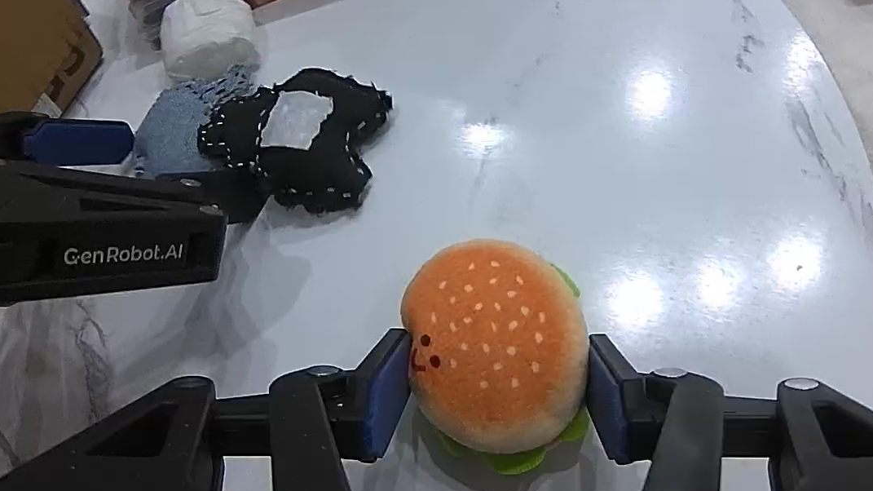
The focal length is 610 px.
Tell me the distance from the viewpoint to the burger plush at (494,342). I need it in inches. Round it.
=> 5 inches
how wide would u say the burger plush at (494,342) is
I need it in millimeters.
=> 39 millimeters
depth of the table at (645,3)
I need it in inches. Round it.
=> 10 inches
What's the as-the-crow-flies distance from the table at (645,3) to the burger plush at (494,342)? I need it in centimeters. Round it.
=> 17 centimeters
